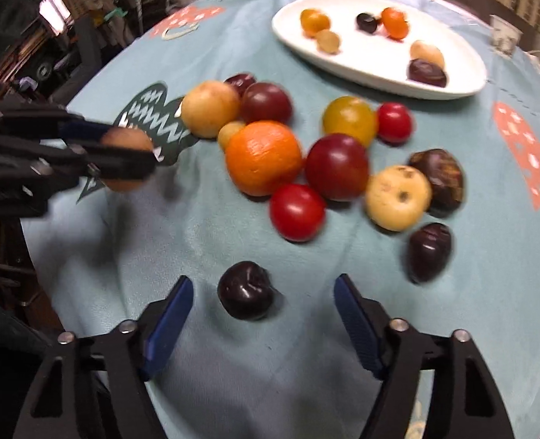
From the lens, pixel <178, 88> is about 208 millimeters away.
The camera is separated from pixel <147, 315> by 79 millimeters.
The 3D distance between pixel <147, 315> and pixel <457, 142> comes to 240 millimeters.
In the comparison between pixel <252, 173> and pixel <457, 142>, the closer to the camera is pixel <252, 173>.
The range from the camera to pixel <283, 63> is 201 millimeters.
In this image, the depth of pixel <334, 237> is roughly 136 millimeters.
